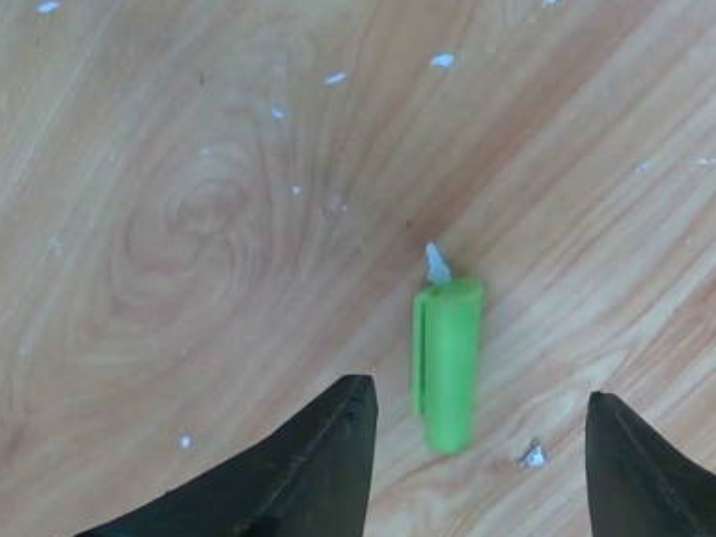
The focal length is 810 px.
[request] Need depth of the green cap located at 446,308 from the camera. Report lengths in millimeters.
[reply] Approx. 172 millimeters.
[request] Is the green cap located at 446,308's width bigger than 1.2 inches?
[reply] No.
